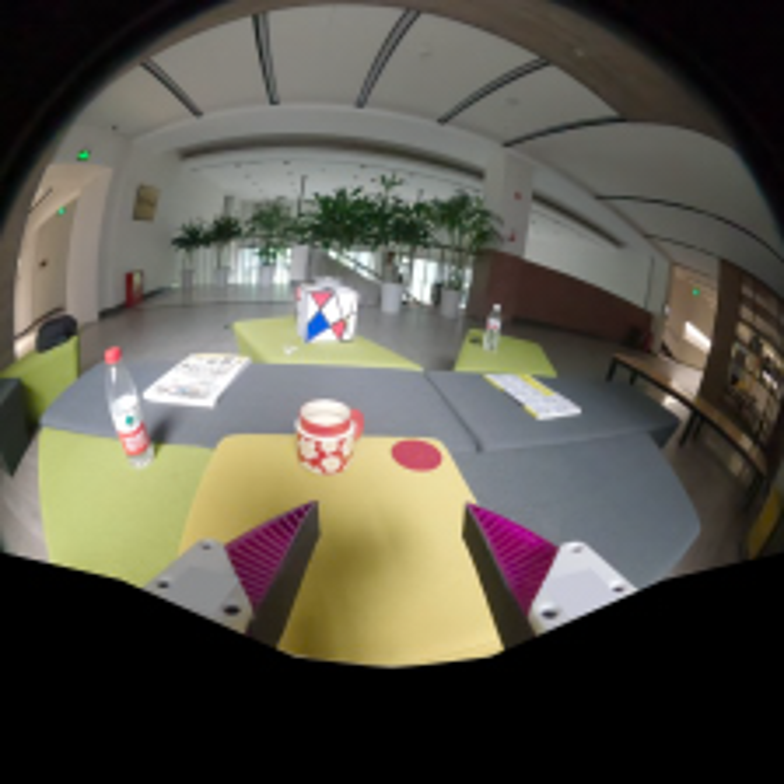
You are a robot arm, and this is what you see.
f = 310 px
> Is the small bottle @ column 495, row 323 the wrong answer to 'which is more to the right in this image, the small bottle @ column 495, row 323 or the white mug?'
no
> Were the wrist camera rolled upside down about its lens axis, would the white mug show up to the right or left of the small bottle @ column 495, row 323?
right
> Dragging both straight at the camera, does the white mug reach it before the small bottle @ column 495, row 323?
yes
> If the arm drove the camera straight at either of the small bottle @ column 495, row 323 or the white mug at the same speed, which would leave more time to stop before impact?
the small bottle
